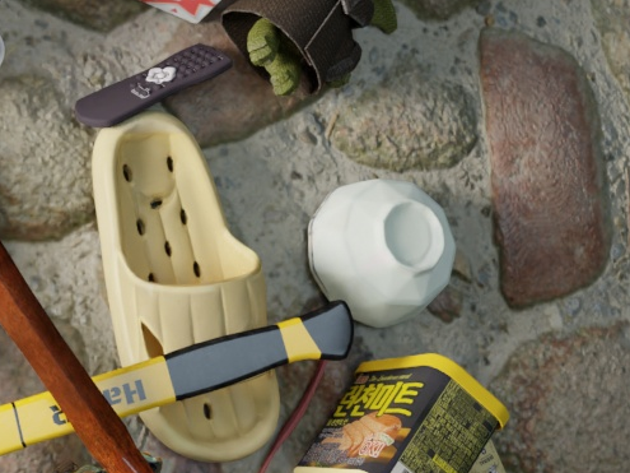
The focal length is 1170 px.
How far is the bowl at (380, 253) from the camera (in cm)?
88.4
